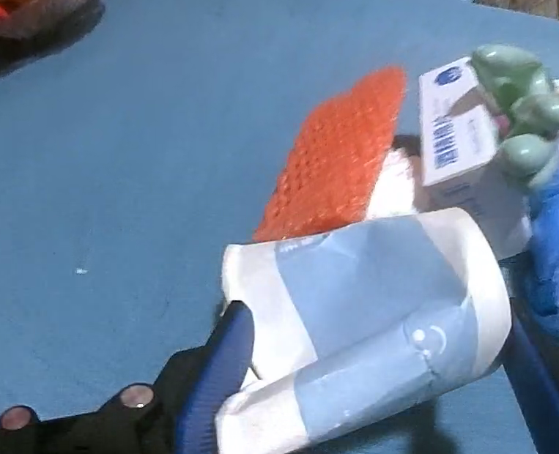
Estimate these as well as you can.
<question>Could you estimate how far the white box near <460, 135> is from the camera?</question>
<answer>18 cm.</answer>
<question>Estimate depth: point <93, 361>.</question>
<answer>17 cm.</answer>
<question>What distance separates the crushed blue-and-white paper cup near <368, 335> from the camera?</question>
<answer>10 cm.</answer>
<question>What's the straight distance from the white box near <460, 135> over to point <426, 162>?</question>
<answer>2 cm.</answer>
